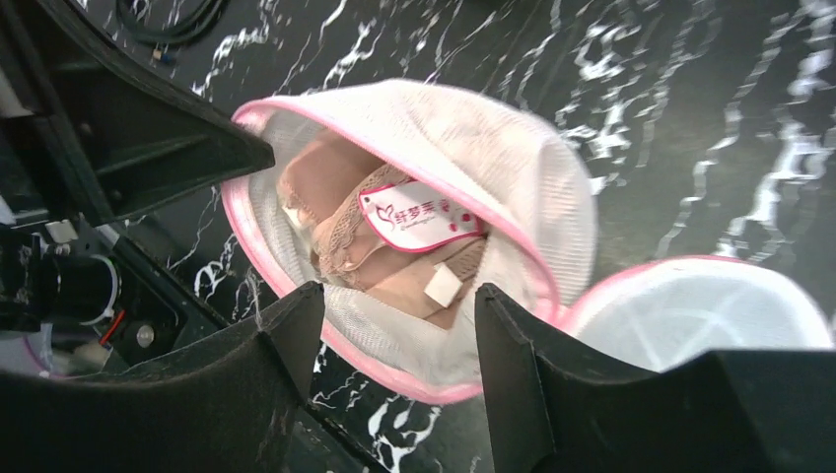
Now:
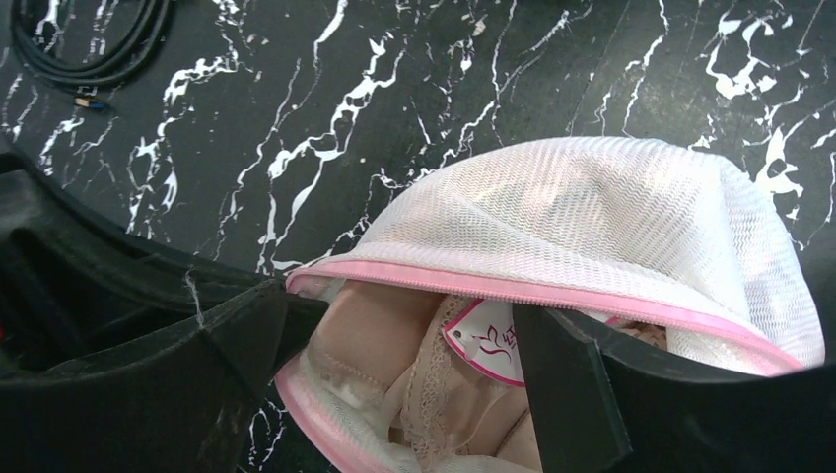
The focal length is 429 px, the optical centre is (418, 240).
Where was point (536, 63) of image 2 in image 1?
[467, 47]
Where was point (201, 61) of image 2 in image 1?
[243, 32]
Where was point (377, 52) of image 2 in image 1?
[362, 34]
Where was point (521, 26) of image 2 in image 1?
[460, 22]
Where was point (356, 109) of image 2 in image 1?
[342, 73]
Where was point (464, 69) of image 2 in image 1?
[419, 49]
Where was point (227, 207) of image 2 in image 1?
hidden
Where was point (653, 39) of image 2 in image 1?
[546, 36]
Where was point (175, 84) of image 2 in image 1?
[223, 47]
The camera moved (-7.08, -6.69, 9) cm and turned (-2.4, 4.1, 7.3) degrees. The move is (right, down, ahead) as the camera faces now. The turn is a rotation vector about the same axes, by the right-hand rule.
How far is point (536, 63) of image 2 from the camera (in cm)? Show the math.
Same point in image 1: (467, 47)
Lens distortion: small
Without the rotation = (467, 47) rotated by (2.4, -4.1, -7.3) degrees = (410, 23)
Shift in x = 410 - 536 = -126 px
Pixels from centre = 410 - 418 = -8 px
Depth = (focal length * move right - pixels from centre * move ahead) / shift = (429 * (-7.08) - (-8) * 9) / (-126) = (-3037.32 - (-72)) / (-126) = -2965.32 / (-126) = 23.5 cm
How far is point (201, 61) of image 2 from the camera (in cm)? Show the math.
Same point in image 1: (243, 32)
Lens distortion: small
Without the rotation = (243, 32) rotated by (2.4, -4.1, -7.3) degrees = (174, 29)
Shift in y = 29 - 61 = -32 px
Pixels from centre = 29 - 240 = -211 px
Depth = (focal length * move down - pixels from centre * move ahead) / shift = (429 * (-6.69) - (-211) * 9) / (-32) = (-2870.01 - (-1899)) / (-32) = -971.01 / (-32) = 30.3 cm
